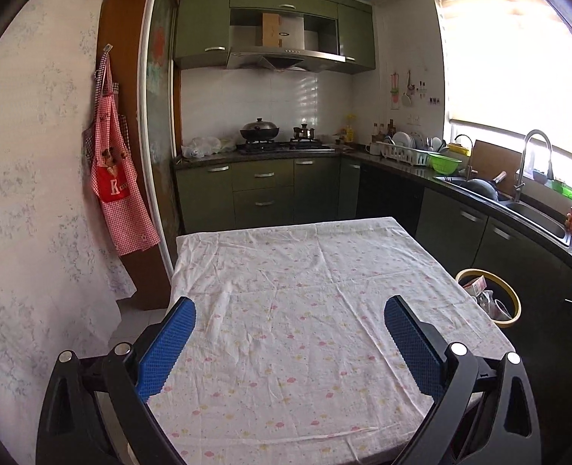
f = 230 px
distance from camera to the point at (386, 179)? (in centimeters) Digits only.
129.8
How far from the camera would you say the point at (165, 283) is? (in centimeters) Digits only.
115.5
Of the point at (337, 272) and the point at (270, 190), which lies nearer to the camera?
point at (337, 272)
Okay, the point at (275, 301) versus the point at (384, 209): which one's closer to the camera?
point at (275, 301)
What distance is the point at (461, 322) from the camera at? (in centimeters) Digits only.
31.0
